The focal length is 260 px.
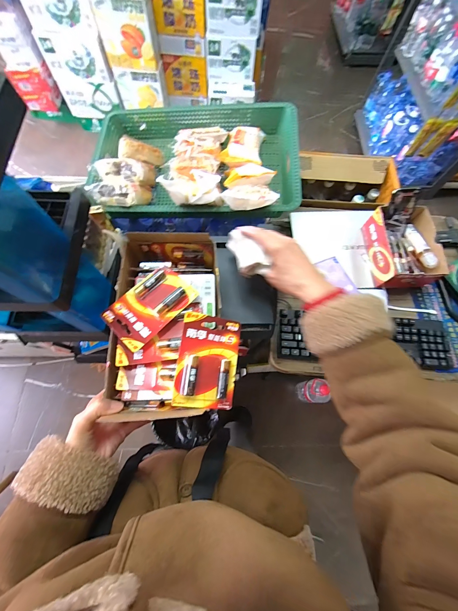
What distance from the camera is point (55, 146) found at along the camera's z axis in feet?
5.220

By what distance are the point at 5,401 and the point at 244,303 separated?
1364 millimetres

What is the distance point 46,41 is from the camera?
125.8 centimetres

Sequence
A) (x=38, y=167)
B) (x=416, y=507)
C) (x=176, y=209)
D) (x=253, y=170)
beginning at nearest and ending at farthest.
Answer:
1. (x=416, y=507)
2. (x=253, y=170)
3. (x=176, y=209)
4. (x=38, y=167)

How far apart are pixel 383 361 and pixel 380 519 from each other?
153mm

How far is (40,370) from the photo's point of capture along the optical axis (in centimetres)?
124.8

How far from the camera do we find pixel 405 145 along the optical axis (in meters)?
1.382

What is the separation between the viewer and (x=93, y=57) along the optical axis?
1320 mm

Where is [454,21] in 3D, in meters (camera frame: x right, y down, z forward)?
(0.962, -1.210, 1.124)

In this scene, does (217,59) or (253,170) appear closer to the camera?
(253,170)

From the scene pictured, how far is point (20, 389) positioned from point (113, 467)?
1.208 metres

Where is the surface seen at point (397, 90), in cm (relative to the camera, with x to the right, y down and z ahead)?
(96.9, -123.6, 151.7)

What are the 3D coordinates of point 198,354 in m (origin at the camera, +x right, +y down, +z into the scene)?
(-0.039, 0.063, 0.340)

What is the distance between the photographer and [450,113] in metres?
1.158

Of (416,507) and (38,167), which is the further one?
(38,167)

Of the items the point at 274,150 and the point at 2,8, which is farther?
the point at 2,8

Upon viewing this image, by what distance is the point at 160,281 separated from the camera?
38.2cm

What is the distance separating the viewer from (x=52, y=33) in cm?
124.0

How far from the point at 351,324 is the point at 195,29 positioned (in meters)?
1.717

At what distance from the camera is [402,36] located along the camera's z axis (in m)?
1.354

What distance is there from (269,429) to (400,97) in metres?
1.904

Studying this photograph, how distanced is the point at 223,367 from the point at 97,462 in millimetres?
190

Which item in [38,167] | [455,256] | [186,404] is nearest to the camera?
[186,404]
